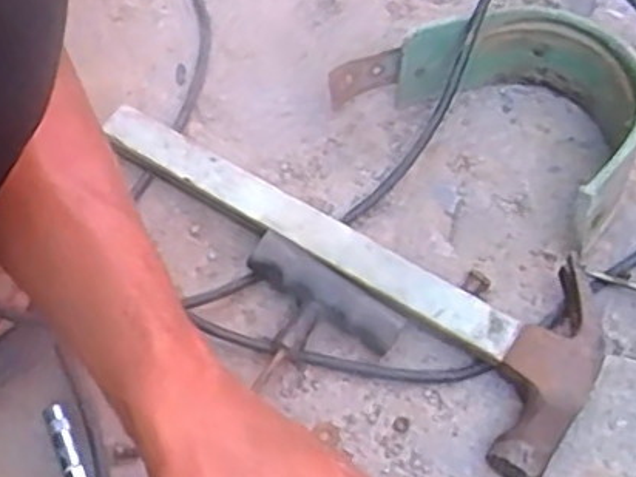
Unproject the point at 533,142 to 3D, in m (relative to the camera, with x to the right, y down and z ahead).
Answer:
(0.142, -0.063, 0.591)

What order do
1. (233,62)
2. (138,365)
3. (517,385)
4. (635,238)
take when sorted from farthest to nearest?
(233,62)
(635,238)
(517,385)
(138,365)

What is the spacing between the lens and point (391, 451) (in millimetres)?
482

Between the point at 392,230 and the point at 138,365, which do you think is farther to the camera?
the point at 392,230

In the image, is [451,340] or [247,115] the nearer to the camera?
[451,340]

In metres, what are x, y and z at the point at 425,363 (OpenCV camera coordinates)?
(0.061, 0.071, 0.509)

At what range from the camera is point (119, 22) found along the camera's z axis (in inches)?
25.42

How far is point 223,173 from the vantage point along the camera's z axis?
0.544m

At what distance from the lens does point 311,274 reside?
1.668 ft

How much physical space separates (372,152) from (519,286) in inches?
5.13

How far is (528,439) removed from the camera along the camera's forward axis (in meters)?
0.460

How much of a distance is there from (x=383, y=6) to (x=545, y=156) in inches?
6.80

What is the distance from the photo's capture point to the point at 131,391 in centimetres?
33.0

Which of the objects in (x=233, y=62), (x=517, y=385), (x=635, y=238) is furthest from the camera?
(x=233, y=62)

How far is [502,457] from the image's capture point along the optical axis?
0.458 meters

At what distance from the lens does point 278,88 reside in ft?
2.011

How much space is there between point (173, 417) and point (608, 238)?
0.329 meters

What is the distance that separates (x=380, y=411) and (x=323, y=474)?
0.164 m

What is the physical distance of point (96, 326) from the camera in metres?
0.334

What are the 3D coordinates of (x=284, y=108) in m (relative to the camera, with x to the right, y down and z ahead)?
(-0.023, -0.088, 0.602)

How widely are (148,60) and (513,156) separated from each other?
0.851ft

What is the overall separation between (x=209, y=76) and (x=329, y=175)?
0.118m

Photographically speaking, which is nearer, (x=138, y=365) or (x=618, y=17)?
(x=138, y=365)
